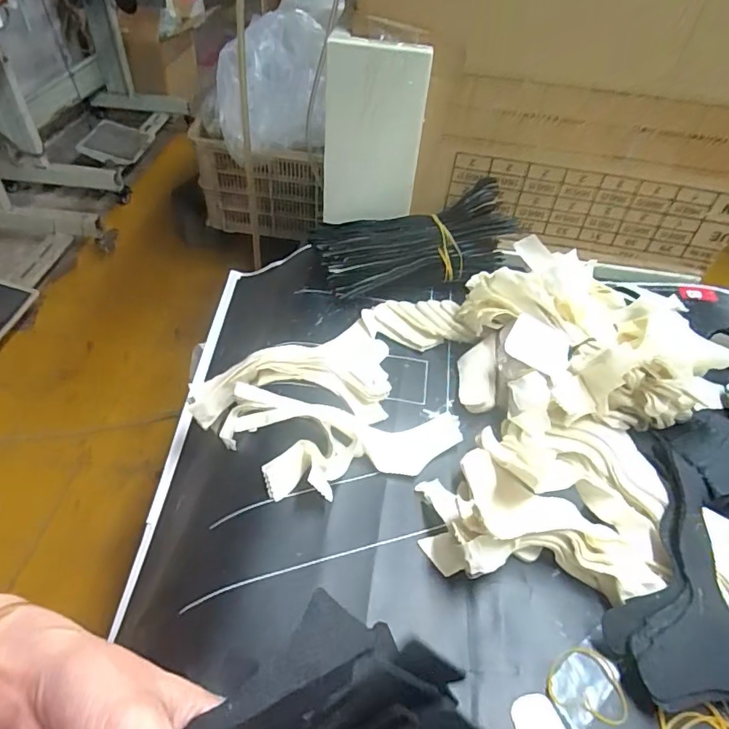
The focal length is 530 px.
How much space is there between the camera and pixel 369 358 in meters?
0.455

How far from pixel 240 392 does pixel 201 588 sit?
15.2 cm

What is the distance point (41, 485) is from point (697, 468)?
123.7 centimetres

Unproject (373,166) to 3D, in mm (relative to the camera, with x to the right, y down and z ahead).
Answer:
(10, -219, 581)

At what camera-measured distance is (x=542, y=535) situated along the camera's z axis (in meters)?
0.344

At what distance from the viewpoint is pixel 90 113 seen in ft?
6.783

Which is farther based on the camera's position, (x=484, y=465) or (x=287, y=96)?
(x=287, y=96)

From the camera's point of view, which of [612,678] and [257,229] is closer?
[612,678]

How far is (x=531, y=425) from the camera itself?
402 mm

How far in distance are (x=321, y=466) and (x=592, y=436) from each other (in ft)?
0.682

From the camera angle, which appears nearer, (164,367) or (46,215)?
(164,367)

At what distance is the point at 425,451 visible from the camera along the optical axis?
409 mm

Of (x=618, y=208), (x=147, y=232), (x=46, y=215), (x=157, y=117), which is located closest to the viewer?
(x=618, y=208)

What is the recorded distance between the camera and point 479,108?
0.515 metres

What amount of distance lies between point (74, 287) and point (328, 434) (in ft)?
4.891

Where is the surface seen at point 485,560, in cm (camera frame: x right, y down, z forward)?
(7.6, 12.3, 32.9)

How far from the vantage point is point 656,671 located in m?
0.296

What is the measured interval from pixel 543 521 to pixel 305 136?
3.837 ft

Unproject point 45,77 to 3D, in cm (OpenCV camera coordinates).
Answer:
(-110.6, -99.5, 182.3)

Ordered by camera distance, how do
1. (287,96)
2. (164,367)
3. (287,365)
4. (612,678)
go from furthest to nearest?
(164,367), (287,96), (287,365), (612,678)

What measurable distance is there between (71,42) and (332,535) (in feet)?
7.052

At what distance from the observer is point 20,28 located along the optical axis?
67.51 inches

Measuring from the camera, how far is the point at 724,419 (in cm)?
42.2
